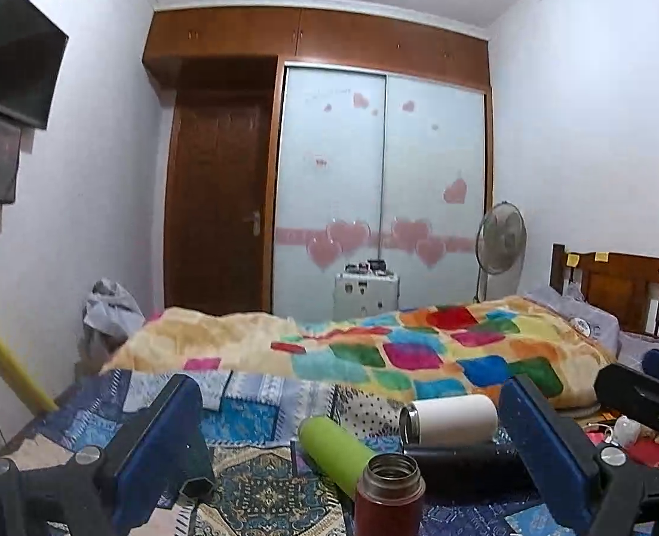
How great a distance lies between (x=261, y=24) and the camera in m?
2.139

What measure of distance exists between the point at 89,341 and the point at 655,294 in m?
2.713

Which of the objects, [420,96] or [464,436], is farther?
[420,96]

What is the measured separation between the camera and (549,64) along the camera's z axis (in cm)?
163.0

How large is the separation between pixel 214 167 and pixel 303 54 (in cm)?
116.0

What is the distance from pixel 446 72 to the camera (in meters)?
2.312

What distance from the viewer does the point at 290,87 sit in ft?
7.411

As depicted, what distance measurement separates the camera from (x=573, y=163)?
1550mm

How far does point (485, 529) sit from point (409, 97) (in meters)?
2.532

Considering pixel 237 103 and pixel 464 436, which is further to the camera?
pixel 237 103

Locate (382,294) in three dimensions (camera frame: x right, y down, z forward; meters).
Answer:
(0.297, 0.148, 2.041)

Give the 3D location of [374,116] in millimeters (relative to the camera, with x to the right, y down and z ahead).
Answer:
(292, -1024, 2326)

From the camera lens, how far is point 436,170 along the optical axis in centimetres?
239.6

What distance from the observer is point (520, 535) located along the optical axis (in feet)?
0.939

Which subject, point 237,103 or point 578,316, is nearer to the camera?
point 578,316

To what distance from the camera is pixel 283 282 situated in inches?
94.06

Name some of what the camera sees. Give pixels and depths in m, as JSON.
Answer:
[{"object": "white cup", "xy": [449, 419], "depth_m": 0.474}, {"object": "black cup", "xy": [461, 466], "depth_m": 0.375}, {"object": "patchwork blue cloth", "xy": [242, 522], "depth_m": 0.337}, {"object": "colourful quilt", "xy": [411, 348], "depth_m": 1.049}, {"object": "green cup", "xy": [340, 448], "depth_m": 0.421}, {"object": "dark teal cup", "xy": [192, 466], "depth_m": 0.369}]

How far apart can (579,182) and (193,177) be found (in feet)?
8.930
